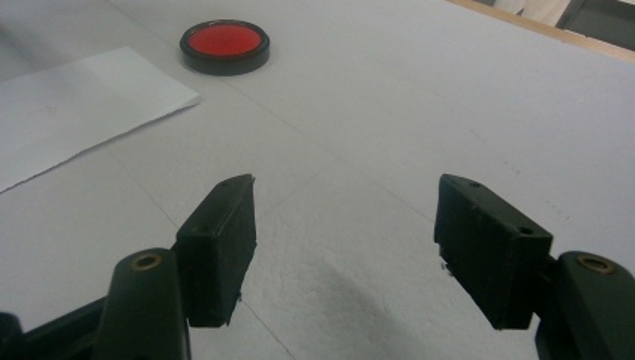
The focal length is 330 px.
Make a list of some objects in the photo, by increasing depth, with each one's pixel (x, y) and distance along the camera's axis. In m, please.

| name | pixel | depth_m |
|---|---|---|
| white paper sheet | [48, 117] | 0.197 |
| red round button | [219, 39] | 0.255 |

